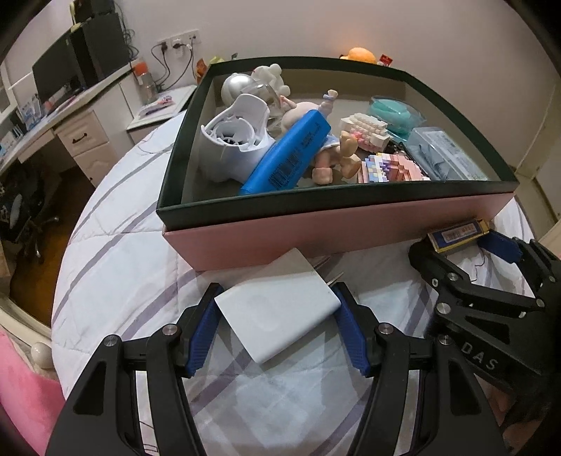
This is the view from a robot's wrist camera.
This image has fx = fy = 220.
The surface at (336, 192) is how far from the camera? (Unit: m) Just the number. 0.084
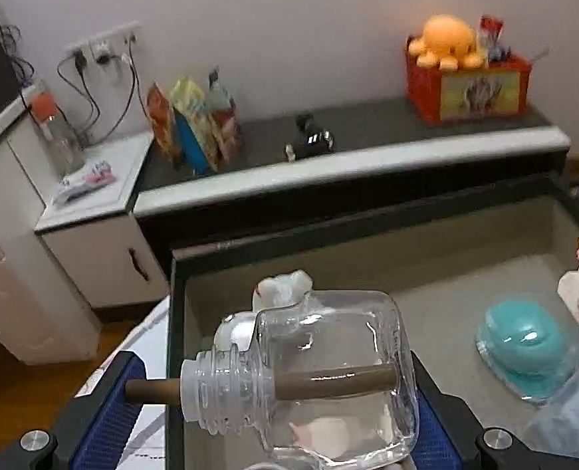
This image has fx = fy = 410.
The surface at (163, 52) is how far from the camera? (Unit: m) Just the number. 1.057
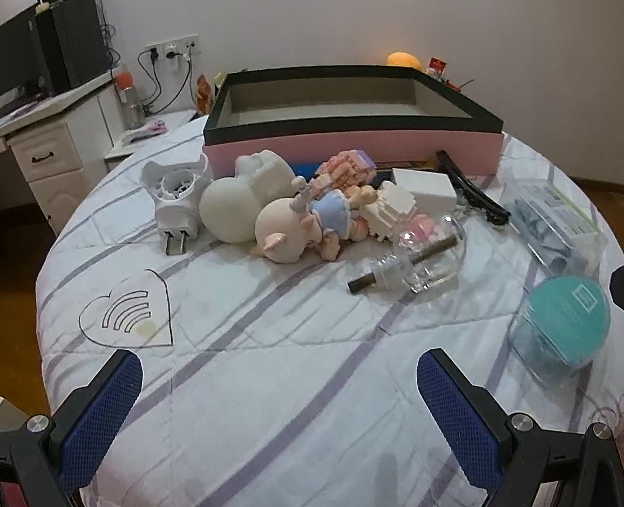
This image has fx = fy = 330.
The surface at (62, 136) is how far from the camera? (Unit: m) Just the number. 0.822
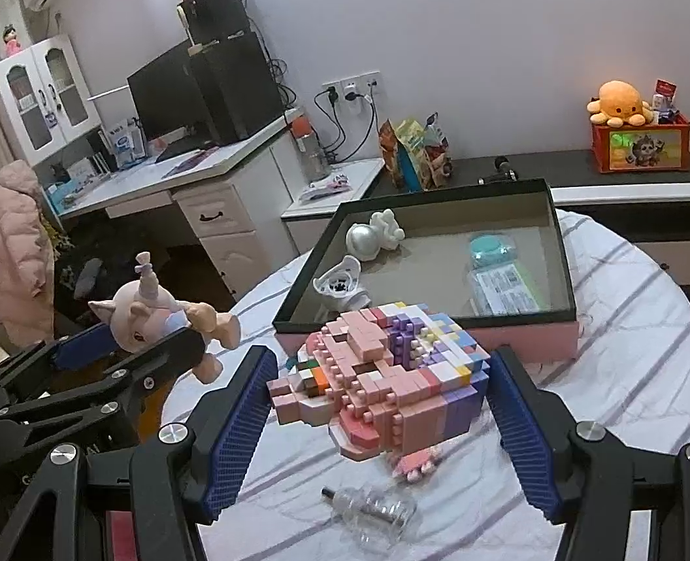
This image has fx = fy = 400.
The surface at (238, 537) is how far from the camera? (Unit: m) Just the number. 0.273
